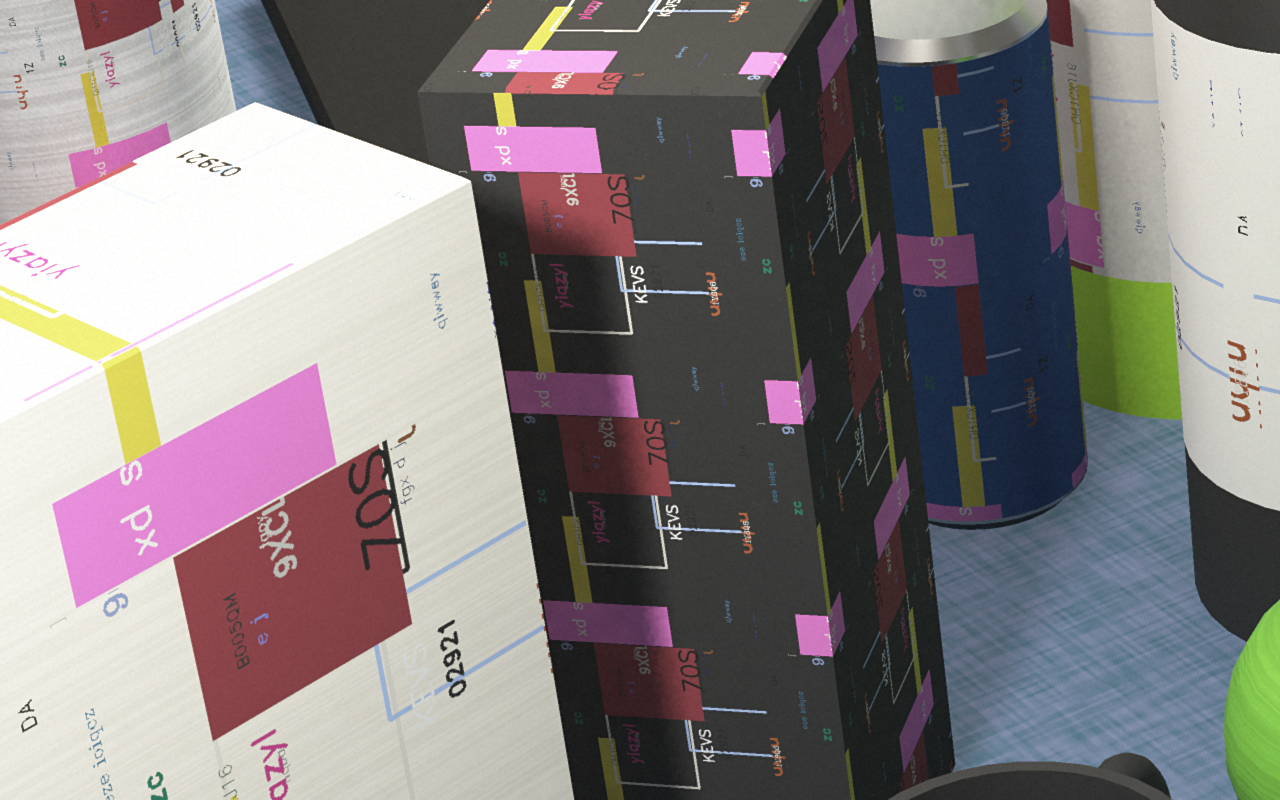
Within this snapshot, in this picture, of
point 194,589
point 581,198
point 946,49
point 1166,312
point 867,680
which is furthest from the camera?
point 1166,312

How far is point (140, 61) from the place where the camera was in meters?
1.038

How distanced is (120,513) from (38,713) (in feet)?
0.118

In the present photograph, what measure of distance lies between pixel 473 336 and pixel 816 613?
12.7 centimetres

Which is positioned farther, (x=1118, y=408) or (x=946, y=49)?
(x=1118, y=408)

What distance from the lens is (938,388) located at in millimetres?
981

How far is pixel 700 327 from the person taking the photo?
78.5 centimetres

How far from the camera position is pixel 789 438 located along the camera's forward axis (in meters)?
0.792

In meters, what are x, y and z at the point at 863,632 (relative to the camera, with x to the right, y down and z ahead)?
(0.046, 0.048, 0.836)

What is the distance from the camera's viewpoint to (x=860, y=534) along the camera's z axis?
0.831 meters

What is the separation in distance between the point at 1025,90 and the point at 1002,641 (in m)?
0.131

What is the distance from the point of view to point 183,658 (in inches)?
27.15

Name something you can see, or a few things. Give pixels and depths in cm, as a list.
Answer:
- can [983,255]: 96.2 cm

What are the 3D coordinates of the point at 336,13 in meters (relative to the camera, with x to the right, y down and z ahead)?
(-0.099, -0.126, 1.318)

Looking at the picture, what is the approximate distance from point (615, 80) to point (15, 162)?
314mm

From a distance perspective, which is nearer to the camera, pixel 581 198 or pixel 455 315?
pixel 455 315

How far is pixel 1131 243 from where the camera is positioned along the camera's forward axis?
101.7 cm

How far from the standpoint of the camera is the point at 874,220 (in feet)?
2.731
